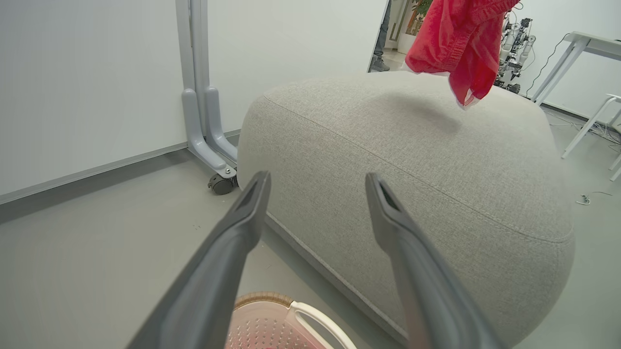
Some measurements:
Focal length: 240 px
From the viewpoint of this photo, point (x=374, y=123) is 35.9 centimetres away.
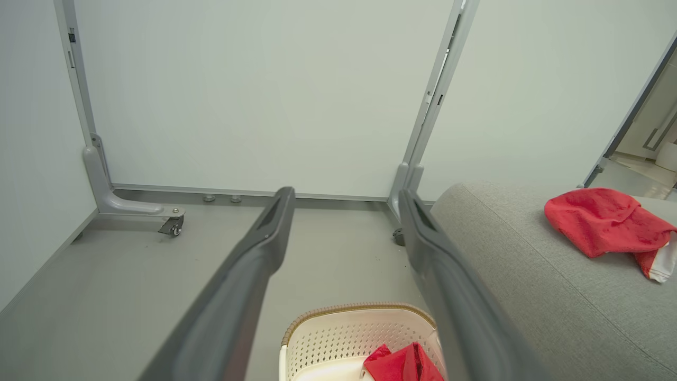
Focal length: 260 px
From the viewpoint of this photo, point (x=53, y=77) is 47.9 centimetres away.
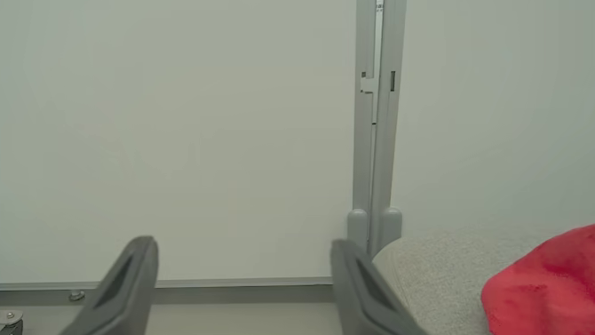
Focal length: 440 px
From the viewpoint of this photo, point (x=485, y=67) is 82.0 centimetres away.
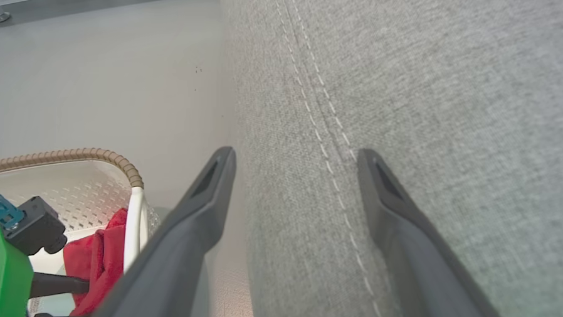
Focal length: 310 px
From the viewpoint of this photo, point (x=178, y=279) is 6.9 centimetres away.
